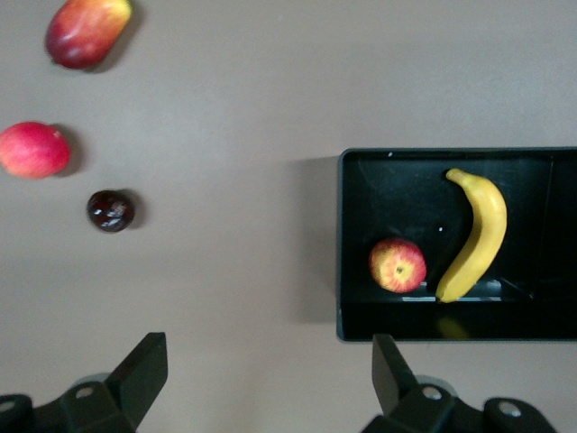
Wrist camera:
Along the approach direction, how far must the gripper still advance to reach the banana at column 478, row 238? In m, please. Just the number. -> 0.312
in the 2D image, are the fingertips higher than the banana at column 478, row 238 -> no
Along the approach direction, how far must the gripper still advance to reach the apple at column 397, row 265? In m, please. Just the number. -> 0.291
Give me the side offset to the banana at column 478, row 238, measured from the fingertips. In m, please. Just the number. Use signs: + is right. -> 0.265
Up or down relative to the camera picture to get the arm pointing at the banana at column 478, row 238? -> up
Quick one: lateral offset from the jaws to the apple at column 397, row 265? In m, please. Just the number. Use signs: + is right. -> 0.148
